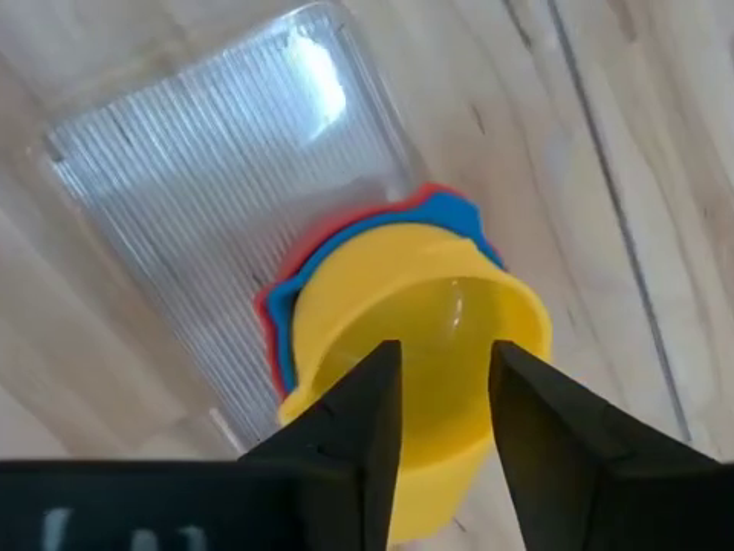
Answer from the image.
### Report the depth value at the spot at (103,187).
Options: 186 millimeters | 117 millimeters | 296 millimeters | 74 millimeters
186 millimeters

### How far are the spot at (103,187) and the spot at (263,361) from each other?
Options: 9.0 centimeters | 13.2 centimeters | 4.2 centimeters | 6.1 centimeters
9.0 centimeters

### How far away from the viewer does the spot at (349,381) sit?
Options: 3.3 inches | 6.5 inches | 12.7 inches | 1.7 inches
3.3 inches

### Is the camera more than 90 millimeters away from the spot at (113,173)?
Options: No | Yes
Yes

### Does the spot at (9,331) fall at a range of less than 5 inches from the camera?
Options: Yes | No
No

